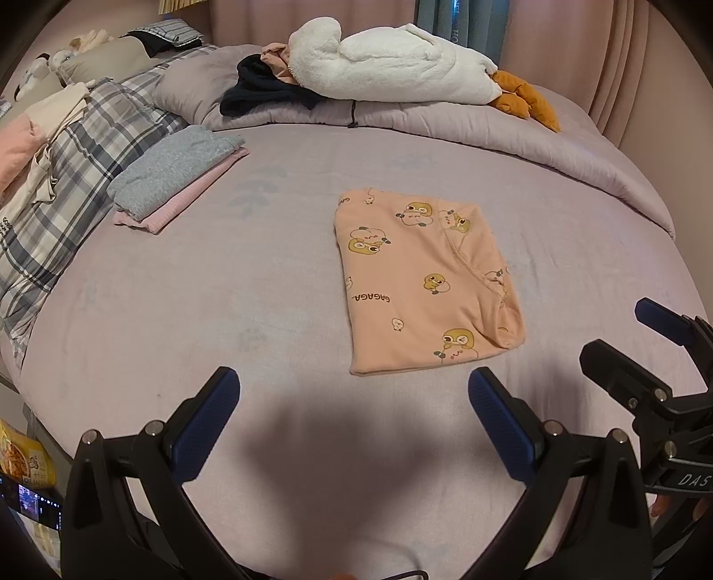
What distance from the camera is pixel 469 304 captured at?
222 mm

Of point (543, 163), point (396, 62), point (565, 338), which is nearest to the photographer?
point (565, 338)

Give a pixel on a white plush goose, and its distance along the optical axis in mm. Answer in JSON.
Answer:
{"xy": [388, 63], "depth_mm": 335}

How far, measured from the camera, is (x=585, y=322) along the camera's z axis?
0.723 ft

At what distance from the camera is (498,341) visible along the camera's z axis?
20.3 centimetres

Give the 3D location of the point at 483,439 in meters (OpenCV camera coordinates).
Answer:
(0.094, 0.106, 0.168)

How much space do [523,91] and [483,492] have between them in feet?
2.473

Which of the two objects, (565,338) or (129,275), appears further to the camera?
(129,275)

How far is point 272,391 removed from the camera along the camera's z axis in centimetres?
19.1

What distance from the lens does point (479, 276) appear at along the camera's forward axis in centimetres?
22.5

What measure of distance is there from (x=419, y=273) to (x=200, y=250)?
0.236m

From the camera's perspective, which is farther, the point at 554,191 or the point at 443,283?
the point at 554,191

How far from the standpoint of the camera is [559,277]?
25.6cm

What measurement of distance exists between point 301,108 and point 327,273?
15.83 inches

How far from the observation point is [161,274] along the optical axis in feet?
0.836

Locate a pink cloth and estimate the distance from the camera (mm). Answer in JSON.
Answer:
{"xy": [175, 206], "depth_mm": 306}

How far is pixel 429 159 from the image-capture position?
1.287ft

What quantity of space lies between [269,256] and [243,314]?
69 mm

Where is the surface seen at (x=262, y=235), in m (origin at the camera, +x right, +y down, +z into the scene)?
(-0.103, -0.065, 0.285)
